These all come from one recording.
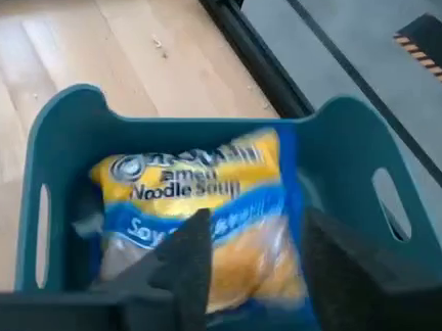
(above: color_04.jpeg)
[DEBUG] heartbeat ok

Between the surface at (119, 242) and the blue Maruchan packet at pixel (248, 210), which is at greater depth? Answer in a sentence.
It's the blue Maruchan packet at pixel (248, 210).
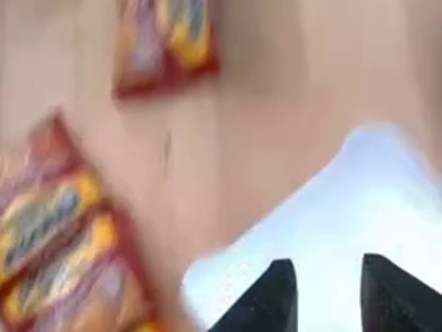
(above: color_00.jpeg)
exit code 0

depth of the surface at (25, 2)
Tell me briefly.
648 mm from the camera.
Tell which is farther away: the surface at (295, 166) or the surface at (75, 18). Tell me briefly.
The surface at (75, 18).
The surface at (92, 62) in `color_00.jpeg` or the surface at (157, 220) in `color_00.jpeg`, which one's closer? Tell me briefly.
The surface at (157, 220) in `color_00.jpeg`, it seems.
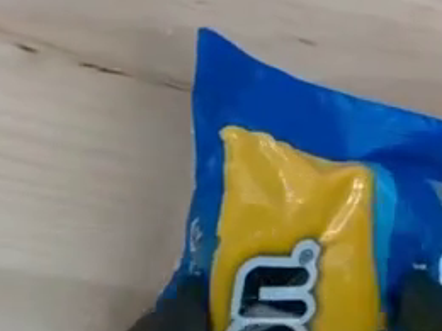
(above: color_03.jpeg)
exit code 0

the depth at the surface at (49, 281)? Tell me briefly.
112 mm.
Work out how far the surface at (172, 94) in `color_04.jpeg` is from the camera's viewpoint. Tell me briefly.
About 286 mm from the camera.
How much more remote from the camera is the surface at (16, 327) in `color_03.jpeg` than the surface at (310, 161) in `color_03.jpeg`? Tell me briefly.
Something like 24 mm.
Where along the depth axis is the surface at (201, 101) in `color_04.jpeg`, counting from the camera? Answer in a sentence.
I'd estimate 290 mm.
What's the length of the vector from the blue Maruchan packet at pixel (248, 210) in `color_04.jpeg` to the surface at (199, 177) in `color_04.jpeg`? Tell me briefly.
Roughly 38 mm in a straight line.
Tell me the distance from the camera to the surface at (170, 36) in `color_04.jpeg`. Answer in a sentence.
Its depth is about 317 mm.
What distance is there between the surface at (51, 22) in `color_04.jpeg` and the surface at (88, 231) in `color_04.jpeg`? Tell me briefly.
Roughly 198 mm in a straight line.
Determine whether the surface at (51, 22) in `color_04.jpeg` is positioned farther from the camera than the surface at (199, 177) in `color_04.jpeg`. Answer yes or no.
Yes.
